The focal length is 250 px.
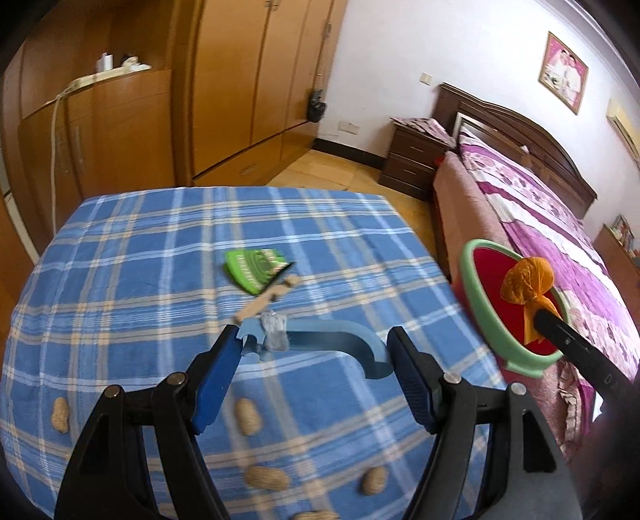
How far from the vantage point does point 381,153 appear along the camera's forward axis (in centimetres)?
198.3

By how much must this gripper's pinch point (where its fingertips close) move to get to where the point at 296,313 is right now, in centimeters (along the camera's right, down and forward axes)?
(-1.9, 1.1, 9.6)

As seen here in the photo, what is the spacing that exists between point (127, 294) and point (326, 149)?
2.202 meters

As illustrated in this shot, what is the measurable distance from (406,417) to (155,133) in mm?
880

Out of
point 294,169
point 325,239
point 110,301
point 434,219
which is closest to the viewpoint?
point 110,301

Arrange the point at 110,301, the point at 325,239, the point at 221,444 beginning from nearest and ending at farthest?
the point at 221,444 → the point at 110,301 → the point at 325,239

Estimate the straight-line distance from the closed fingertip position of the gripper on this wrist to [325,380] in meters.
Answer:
0.081

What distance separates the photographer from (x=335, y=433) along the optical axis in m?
0.153

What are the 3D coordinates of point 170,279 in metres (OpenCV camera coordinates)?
(-0.150, 0.015, 0.220)

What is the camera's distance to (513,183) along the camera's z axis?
1247mm

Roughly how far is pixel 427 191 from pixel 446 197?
1.549 ft

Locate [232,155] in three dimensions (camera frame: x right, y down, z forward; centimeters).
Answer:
(-37.1, -48.3, 96.2)

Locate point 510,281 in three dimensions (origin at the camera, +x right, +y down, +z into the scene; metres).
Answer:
(0.141, 0.012, 0.138)

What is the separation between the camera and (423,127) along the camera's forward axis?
150.7 cm

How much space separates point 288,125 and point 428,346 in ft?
4.928

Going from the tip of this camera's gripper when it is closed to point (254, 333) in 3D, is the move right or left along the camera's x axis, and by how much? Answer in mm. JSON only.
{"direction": "left", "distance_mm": 27}

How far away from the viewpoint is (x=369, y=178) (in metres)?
1.881

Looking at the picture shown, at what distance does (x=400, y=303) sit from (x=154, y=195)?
1.249 feet

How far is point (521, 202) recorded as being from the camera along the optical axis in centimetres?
103.4

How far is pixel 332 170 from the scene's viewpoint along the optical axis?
73.18 inches

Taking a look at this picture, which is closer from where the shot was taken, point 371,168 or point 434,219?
point 434,219

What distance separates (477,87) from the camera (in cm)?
128.3

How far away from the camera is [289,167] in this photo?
1.756 m

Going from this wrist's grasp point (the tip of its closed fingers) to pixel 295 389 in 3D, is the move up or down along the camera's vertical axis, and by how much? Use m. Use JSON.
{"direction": "down", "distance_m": 0.063}

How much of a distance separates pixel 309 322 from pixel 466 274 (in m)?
0.263

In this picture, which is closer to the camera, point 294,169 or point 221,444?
point 221,444
